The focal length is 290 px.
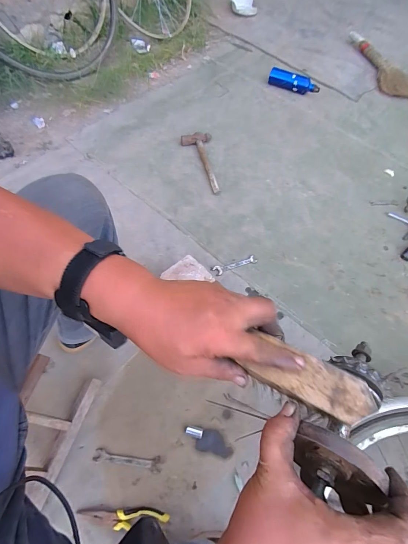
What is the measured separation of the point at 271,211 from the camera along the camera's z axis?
103.0cm

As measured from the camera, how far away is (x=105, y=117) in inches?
48.76

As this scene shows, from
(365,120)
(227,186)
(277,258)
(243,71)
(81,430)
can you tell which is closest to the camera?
(81,430)

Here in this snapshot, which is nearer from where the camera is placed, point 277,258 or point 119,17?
point 277,258

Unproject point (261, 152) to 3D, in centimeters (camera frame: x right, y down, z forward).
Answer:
(23.2, -48.0, 115.2)

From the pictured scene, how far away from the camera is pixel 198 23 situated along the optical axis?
157.5cm

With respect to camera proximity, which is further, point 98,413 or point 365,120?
point 365,120

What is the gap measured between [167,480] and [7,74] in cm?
158.4

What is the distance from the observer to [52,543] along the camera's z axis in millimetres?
314

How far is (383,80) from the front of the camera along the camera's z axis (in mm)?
1374

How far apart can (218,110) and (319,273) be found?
2.840 ft

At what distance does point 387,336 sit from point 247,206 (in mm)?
604

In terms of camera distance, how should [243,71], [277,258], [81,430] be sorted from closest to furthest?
[81,430] → [277,258] → [243,71]

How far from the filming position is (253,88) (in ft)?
4.43

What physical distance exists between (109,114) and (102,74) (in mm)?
233

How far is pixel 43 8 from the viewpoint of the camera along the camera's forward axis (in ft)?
4.48

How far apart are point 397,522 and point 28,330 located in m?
0.44

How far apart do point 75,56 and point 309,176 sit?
4.234 ft

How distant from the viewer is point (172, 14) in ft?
5.24

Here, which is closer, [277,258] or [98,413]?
[98,413]

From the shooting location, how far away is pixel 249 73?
1.41 m

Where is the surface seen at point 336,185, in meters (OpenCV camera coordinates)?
(0.515, -0.333, 1.103)

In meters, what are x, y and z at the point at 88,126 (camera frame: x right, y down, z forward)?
(-0.481, -0.607, 1.208)
